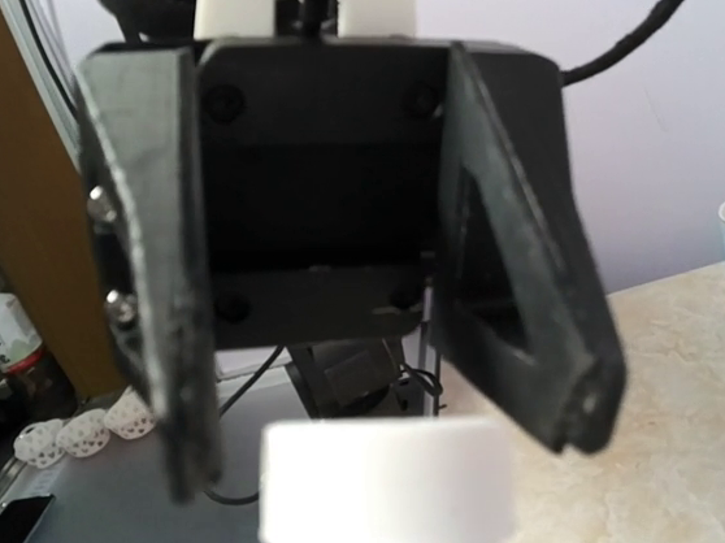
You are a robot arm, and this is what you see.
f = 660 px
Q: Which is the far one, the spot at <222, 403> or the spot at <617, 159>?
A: I think the spot at <222, 403>.
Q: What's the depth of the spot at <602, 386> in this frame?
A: That's 0.076 m.
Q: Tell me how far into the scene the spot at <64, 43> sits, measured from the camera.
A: 0.653 m from the camera.
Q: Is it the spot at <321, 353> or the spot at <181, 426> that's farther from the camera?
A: The farther one is the spot at <321, 353>.
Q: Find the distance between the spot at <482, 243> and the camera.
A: Somewhere near 0.126 m.
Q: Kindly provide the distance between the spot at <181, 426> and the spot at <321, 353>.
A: Approximately 0.414 m.
